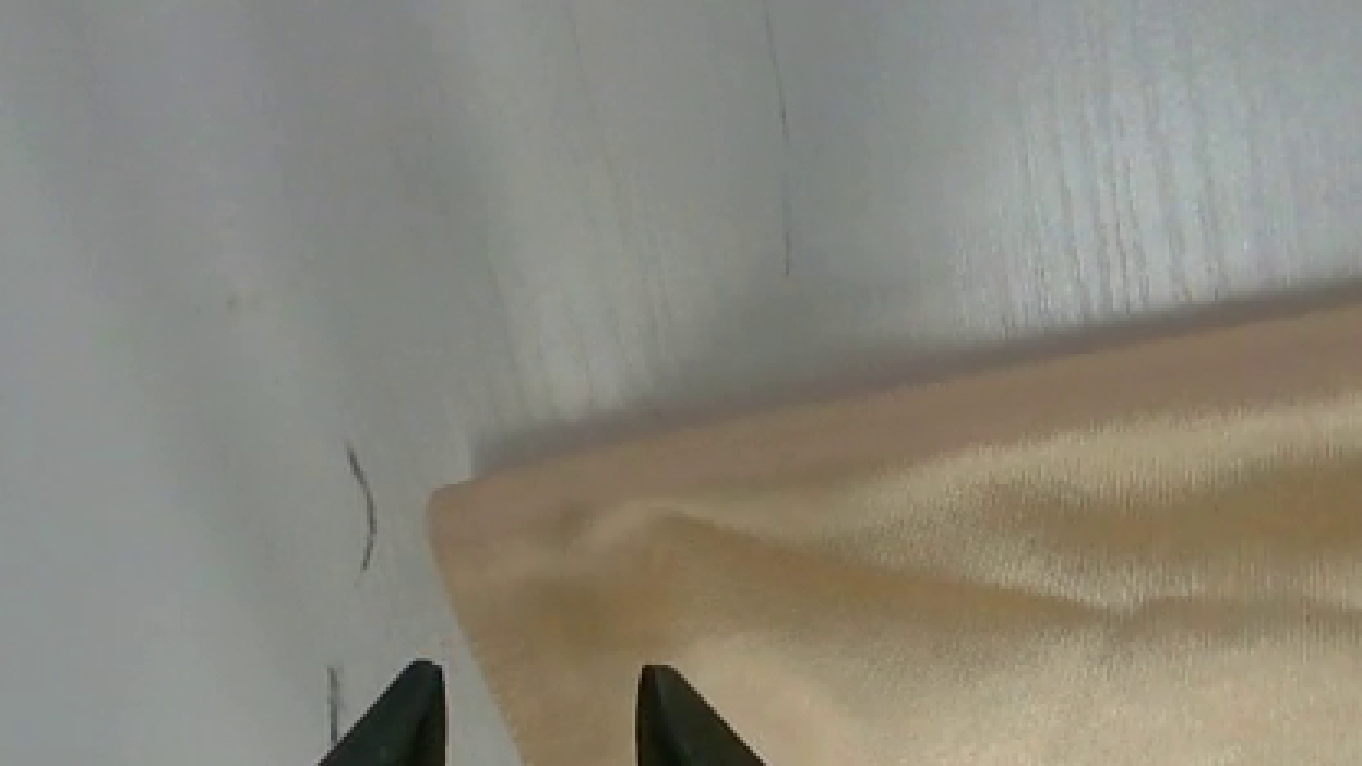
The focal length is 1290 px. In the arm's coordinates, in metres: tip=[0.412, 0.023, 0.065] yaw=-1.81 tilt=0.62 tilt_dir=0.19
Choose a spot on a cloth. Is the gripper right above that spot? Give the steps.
Cloth: pixel (1222, 620)
Spot straight below the gripper: (631, 568)
Offset right in the picture ~ 0.082 m
Offset up in the picture ~ 0.000 m
Picture right, in the arm's axes = (cos(yaw), sin(yaw)) = (cos(-1.81), sin(-1.81)) = (-0.237, -0.972)
Picture up, in the arm's axes = (-sin(yaw), cos(yaw)) = (0.972, -0.237)
Move = offset right * picture right + offset up * picture up = 0.082 * (-0.237, -0.972) + 0.000 * (0.972, -0.237) = (-0.019, -0.080) m
New position = tip + move = (0.412, 0.023) + (-0.019, -0.080) = (0.393, -0.057) m
Length of the move = sqrt((-0.019)**2 + (-0.080)**2) = 0.082 m
Lined up (within 0.02 m)? 0.082 >= 0.02, so no
